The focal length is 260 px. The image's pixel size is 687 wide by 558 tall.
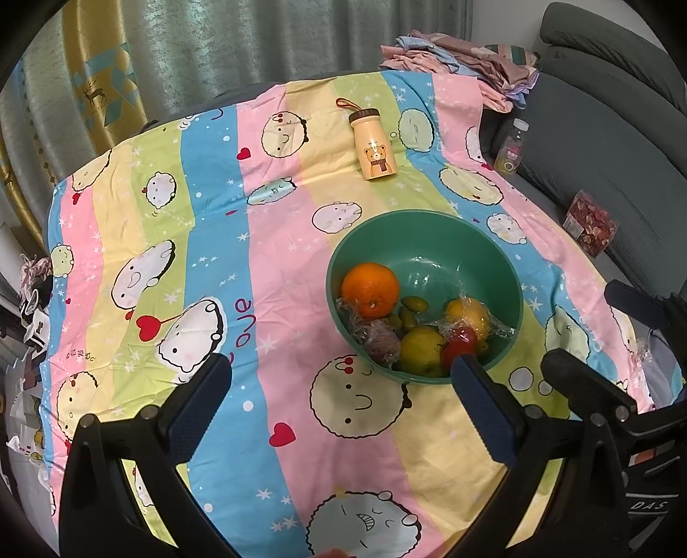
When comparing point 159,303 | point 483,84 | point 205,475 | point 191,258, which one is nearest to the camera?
point 205,475

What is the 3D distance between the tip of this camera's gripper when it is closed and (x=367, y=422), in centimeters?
14.4

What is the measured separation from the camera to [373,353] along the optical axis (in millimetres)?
243

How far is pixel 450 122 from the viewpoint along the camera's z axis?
1.729ft

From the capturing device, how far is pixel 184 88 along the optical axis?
567 mm

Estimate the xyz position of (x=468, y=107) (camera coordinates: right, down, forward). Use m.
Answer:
(0.297, -0.417, 0.480)

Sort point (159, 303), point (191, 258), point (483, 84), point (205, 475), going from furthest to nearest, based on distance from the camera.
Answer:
point (483, 84) > point (191, 258) > point (159, 303) > point (205, 475)

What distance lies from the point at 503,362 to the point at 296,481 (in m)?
0.265

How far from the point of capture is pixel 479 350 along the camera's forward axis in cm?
23.2

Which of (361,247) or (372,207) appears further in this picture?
(372,207)

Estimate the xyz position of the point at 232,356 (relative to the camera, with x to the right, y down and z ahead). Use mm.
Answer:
(-133, 90, 284)

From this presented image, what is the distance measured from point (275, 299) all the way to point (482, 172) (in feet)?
1.873

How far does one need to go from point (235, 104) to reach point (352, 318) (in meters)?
0.503

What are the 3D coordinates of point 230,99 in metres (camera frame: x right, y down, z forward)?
(-0.251, -0.397, 0.437)

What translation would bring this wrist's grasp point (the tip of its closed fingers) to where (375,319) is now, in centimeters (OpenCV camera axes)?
(3.2, 0.5, 13.7)

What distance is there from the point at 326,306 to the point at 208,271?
0.677ft

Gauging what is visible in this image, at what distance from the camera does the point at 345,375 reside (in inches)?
10.57

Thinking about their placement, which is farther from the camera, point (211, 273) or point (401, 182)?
point (401, 182)

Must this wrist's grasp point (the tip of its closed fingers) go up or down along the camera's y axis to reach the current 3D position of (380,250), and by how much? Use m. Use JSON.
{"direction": "up", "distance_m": 0.073}

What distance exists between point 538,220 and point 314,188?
0.479 meters

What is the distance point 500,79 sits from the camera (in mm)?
411

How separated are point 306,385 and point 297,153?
1.383 ft

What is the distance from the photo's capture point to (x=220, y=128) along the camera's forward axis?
0.420 m

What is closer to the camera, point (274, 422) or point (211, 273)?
point (274, 422)

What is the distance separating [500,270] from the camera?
26.8 cm

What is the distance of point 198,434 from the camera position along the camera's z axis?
7.2 cm

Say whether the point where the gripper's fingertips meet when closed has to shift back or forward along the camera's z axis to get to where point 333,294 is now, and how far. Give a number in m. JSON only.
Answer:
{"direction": "forward", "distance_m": 0.125}
